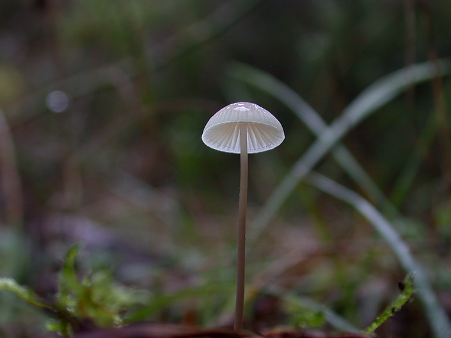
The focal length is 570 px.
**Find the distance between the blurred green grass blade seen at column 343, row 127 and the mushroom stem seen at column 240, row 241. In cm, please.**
10.8

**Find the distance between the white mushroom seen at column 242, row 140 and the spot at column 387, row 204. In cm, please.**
10.0

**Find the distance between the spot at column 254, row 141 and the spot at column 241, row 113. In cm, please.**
3.4

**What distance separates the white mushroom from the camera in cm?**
12.6

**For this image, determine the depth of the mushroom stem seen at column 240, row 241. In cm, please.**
11.7

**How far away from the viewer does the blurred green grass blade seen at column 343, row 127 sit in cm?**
21.3

